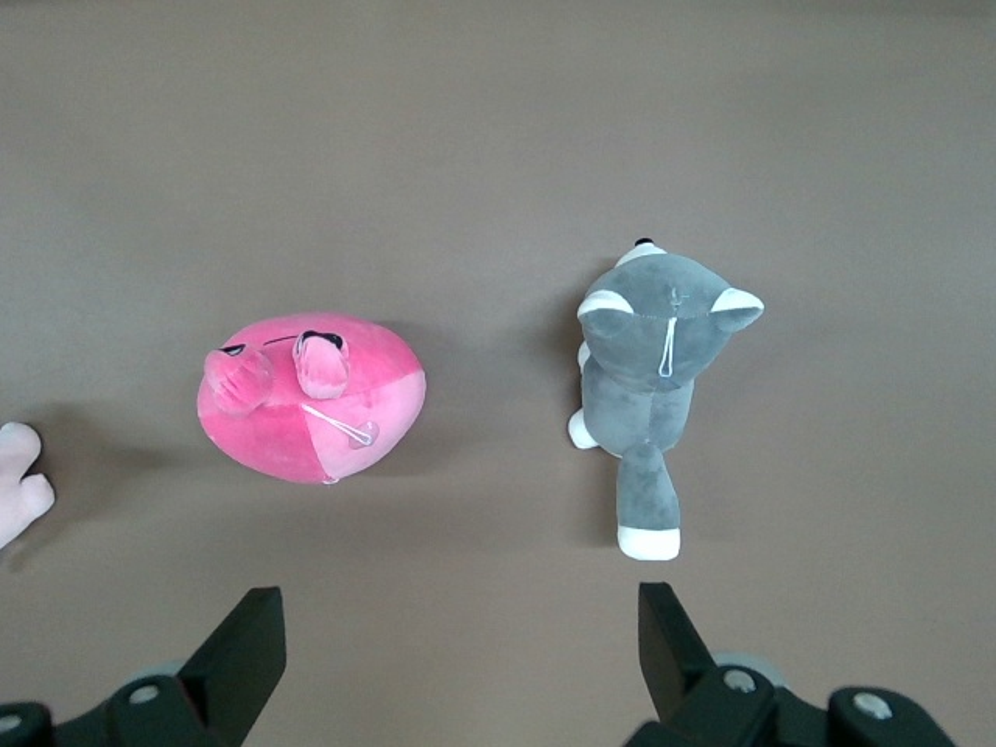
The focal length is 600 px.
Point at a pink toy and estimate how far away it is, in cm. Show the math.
Position in the image: (308, 396)
Endpoints: (198, 398), (422, 398)
Size in the image = 422 - 198 = 224 px
Physical size ≈ 17.8 cm
Distance = focal length × physical size / size in the image = 600 × 17.8 / 224 = 47.7 cm
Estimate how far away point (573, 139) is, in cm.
59.5
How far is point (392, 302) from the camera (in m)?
0.599
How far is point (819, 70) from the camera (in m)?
0.598
